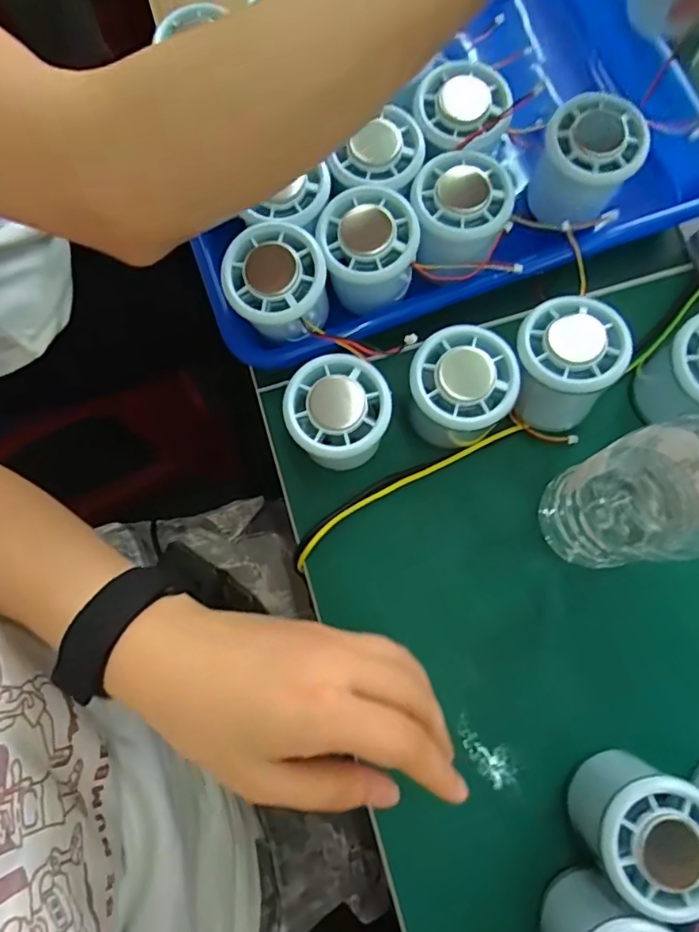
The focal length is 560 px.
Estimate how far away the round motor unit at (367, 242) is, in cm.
32.9
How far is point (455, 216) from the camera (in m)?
0.31
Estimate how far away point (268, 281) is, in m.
0.30
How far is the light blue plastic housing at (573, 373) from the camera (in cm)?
31.6
